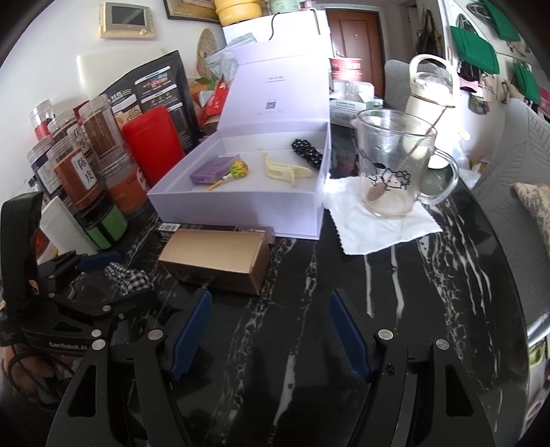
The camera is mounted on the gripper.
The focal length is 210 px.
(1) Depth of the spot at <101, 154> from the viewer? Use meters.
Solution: about 0.253 m
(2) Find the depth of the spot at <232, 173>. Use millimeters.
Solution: about 322 mm
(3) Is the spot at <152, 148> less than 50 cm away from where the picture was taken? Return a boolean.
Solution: true
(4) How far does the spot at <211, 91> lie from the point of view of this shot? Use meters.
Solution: about 0.552 m
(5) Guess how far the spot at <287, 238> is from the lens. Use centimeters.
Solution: about 22.9 cm
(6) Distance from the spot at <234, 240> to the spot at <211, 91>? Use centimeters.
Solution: about 61.2 cm
